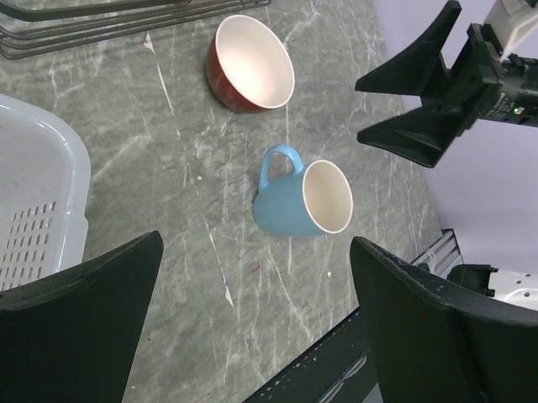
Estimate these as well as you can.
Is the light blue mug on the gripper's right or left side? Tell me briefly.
Right, I think.
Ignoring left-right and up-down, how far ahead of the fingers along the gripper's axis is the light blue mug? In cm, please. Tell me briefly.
Roughly 14.0 cm ahead of the tips.
